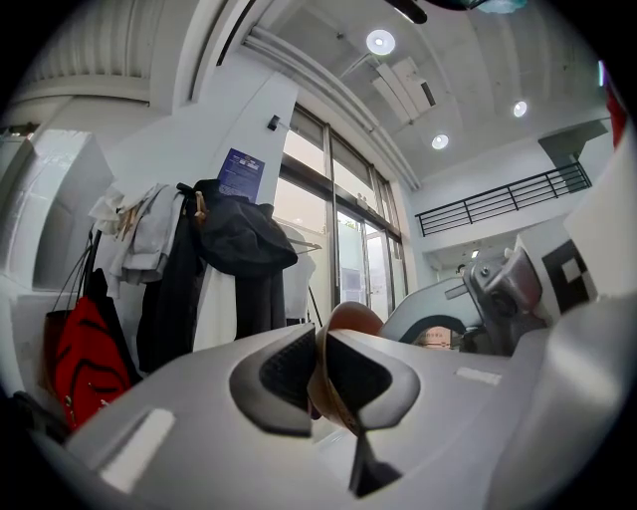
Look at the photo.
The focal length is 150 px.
what's the gap in depth from pixel (195, 199) to pixel (322, 137)
Report lengths in meters.
2.1 m
Estimate depth: pixel (405, 283). Report lengths in meters.
3.6 m
Seen from the camera, which is farther off, pixel (260, 284) or pixel (384, 211)?
pixel (384, 211)
Seen from the camera, which is farther off, pixel (256, 245) or pixel (326, 142)?
pixel (326, 142)
Find the real distance, not the image one, between pixel (384, 211) and pixel (195, 199). Report lengths in meters.
4.1 m
